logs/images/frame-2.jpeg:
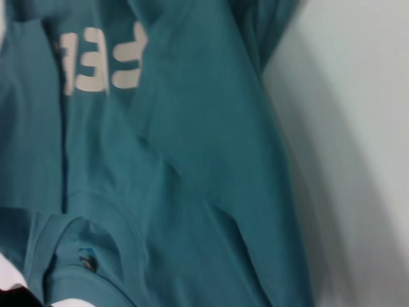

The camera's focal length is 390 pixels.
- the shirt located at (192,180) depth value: 9.9 in
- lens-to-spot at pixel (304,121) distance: 8.4 in
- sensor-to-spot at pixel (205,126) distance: 9.7 in
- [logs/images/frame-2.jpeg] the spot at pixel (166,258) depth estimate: 10.7 in
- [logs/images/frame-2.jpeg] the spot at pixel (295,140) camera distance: 8.6 in
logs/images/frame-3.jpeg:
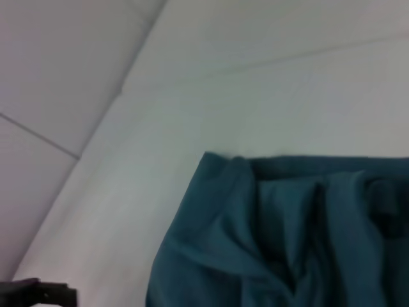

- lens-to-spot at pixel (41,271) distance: 29.7 in
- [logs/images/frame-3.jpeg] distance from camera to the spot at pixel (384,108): 14.9 in
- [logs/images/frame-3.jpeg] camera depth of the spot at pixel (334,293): 12.1 in
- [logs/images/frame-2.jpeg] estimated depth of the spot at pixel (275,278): 8.4 in
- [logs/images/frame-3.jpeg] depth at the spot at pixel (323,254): 12.9 in
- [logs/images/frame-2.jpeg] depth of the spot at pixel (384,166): 7.4 in
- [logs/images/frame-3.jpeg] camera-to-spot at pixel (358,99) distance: 16.0 in
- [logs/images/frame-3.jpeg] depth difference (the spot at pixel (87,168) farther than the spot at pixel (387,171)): 20.7 in
